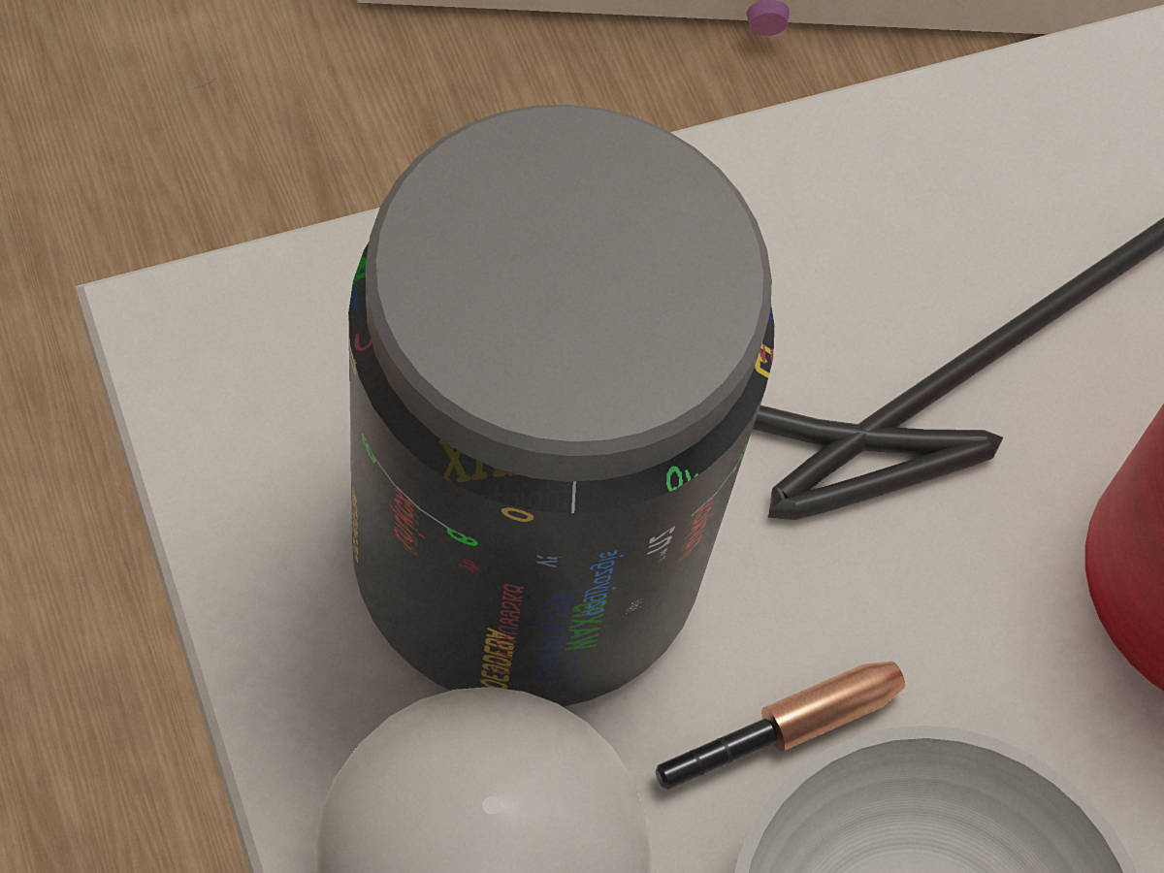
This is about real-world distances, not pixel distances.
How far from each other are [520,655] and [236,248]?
150 millimetres

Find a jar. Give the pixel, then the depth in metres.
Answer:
(550, 397), 0.424 metres

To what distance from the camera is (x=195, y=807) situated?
124.2 centimetres

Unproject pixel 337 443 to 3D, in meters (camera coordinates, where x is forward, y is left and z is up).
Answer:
(0.567, 0.061, -0.002)

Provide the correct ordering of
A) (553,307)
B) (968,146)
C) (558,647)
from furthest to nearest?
(968,146), (558,647), (553,307)

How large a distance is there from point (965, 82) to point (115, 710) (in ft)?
2.525

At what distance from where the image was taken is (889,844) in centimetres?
52.6

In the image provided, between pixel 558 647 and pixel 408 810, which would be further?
pixel 558 647

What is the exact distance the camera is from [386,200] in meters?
0.442

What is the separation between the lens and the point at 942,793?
525 millimetres

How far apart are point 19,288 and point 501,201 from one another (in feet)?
3.247

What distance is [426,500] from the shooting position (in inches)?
17.76

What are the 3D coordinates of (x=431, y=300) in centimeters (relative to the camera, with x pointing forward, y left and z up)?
(43.1, 2.9, 2.6)

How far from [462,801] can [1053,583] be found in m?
0.183

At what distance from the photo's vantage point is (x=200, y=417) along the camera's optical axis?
22.31 inches

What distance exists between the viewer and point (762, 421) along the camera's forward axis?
0.573 metres

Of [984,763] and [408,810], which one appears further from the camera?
[984,763]

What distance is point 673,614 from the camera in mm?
518
